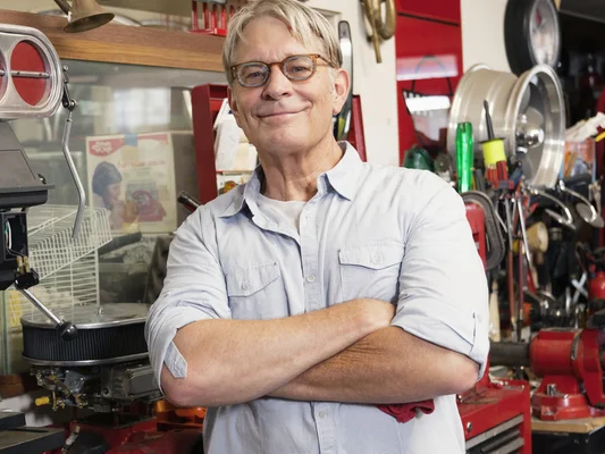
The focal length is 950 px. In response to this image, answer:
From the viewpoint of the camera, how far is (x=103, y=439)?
2.51 meters

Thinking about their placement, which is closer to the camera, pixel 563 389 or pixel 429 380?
pixel 429 380

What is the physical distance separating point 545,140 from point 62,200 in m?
2.89

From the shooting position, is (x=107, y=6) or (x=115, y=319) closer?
(x=115, y=319)

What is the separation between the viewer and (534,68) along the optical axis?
4635 mm

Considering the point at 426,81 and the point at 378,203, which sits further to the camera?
the point at 426,81

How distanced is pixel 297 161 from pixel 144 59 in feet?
4.12

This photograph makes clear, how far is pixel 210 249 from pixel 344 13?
2.18 m

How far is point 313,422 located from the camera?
5.86ft

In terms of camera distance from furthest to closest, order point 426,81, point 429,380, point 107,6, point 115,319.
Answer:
point 426,81 > point 107,6 > point 115,319 > point 429,380

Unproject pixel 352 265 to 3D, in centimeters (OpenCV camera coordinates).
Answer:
(10, 7, 183)

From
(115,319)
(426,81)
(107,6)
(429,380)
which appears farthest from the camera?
(426,81)

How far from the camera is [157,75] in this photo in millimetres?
3215

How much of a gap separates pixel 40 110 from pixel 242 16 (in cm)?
45

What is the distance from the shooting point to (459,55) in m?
4.78

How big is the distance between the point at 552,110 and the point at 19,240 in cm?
372

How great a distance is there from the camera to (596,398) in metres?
3.33

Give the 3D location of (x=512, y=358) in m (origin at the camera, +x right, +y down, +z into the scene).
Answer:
(0.77, 0.48, 3.50)

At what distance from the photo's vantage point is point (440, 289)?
174 cm

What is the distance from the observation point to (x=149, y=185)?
3253 mm

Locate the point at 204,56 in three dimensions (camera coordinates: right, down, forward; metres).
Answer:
(-0.33, -0.58, 3.23)

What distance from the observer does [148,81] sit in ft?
10.5

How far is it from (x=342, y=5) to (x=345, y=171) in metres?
2.08
